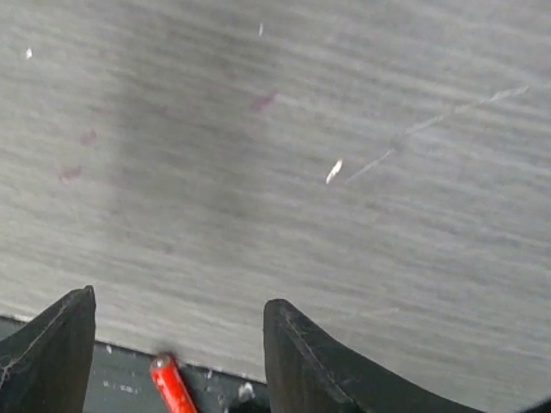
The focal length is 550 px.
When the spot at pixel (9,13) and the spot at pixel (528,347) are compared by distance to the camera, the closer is the spot at pixel (9,13).
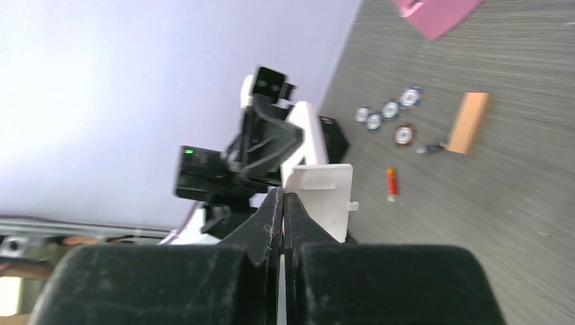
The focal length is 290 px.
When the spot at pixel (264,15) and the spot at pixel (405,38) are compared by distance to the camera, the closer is the spot at pixel (405,38).
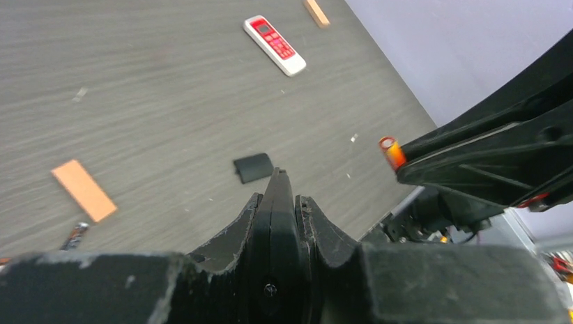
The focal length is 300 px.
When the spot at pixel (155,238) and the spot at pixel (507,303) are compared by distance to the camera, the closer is the spot at pixel (507,303).
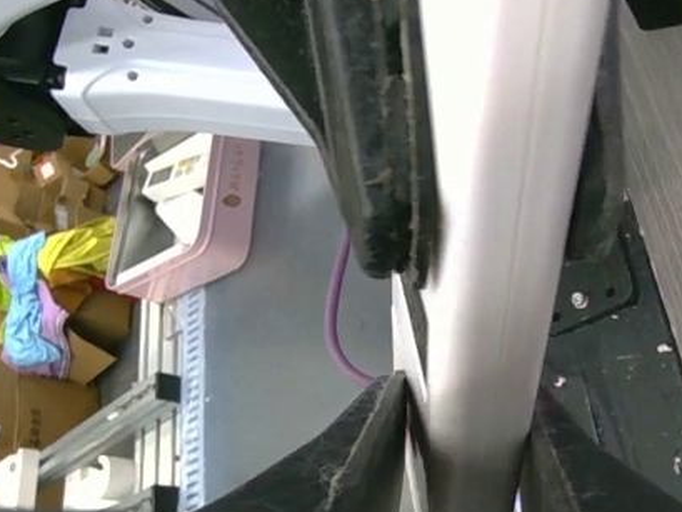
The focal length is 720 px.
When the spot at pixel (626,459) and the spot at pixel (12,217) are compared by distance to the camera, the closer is the spot at pixel (626,459).
